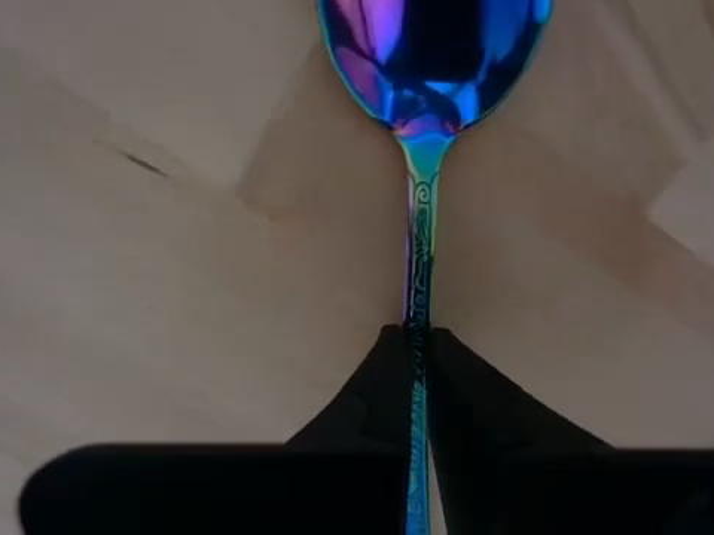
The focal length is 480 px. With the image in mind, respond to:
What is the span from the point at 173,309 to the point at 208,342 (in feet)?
0.04

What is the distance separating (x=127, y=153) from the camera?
108mm

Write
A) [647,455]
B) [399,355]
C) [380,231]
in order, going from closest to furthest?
[647,455] → [399,355] → [380,231]

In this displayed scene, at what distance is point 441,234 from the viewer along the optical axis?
10.7cm

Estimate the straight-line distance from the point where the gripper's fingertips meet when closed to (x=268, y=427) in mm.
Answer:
45

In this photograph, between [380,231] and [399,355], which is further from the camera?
[380,231]

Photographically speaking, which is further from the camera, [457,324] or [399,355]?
[457,324]

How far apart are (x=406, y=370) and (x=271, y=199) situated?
50mm

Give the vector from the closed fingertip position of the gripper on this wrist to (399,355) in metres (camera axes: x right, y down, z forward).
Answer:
(-0.008, -0.004, -0.021)

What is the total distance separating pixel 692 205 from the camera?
0.10m

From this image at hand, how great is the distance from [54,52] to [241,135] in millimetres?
43

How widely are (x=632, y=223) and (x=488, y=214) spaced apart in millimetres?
32

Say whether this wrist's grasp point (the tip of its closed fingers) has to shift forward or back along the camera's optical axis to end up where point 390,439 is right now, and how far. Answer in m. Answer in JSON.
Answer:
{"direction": "back", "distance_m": 0.049}

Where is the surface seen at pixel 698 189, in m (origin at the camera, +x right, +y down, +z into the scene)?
(0.074, -0.017, 0.100)

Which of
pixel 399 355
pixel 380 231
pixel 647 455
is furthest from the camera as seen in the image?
pixel 380 231

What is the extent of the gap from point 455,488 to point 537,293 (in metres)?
0.05

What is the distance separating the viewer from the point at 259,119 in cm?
10.4

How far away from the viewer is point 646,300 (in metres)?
0.11

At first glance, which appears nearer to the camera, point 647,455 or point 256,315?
point 647,455

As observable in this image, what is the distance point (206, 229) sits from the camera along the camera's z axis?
111mm

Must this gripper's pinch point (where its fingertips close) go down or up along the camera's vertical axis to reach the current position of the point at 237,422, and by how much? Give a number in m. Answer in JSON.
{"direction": "down", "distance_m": 0.019}

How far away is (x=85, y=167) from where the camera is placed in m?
0.11

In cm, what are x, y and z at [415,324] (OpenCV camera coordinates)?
(1.3, 1.3, 10.5)

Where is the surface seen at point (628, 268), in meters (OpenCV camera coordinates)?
(0.061, 0.000, 0.105)

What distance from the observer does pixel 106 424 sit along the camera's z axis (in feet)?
0.41

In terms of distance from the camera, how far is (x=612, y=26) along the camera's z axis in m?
0.10

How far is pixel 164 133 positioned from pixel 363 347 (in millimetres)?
65
